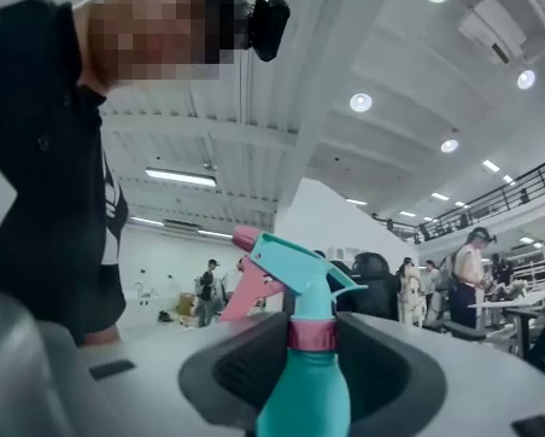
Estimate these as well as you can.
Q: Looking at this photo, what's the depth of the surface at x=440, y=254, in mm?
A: 3626 millimetres.
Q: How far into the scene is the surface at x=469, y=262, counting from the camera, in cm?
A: Its depth is about 87.2 centimetres.
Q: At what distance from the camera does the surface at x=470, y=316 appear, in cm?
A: Depth: 75.2 centimetres.
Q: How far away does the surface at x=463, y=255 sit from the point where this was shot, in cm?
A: Approximately 93.1 centimetres.
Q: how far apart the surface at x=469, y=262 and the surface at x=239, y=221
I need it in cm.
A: Looks like 462.3 centimetres.
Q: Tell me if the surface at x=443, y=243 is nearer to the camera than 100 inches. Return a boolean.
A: False
